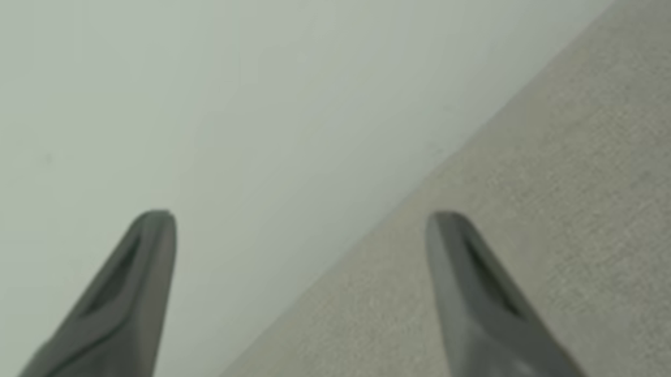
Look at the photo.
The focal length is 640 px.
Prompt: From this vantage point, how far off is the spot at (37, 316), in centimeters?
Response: 79.0 centimeters.

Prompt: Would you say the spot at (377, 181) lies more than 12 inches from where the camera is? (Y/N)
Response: Y.

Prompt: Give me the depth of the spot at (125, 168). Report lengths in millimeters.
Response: 678 millimeters.

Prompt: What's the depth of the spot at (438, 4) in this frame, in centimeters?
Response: 58.2 centimeters.

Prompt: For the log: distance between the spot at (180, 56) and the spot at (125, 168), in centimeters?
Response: 14.7 centimeters.

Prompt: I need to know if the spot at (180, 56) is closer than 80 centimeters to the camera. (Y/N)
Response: Y.

